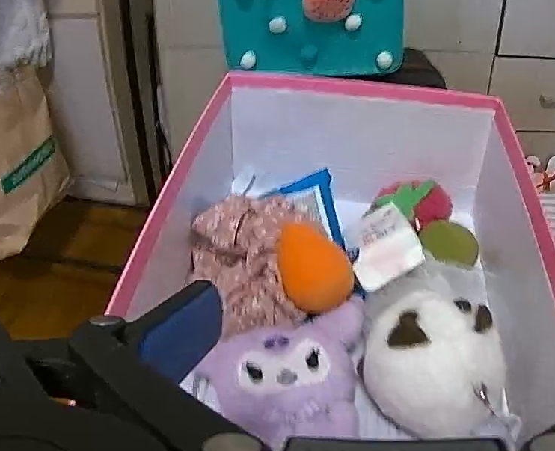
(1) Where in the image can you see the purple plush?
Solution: (280, 372)
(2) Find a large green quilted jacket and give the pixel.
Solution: large green quilted jacket not visible
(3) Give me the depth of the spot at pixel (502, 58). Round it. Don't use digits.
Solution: one hundred six centimetres
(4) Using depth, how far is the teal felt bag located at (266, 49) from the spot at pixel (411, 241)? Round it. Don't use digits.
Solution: sixty-six centimetres
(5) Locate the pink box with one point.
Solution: (533, 270)
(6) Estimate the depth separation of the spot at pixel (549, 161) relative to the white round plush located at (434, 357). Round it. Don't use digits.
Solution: ninety-five centimetres
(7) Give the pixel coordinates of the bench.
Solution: not in the image
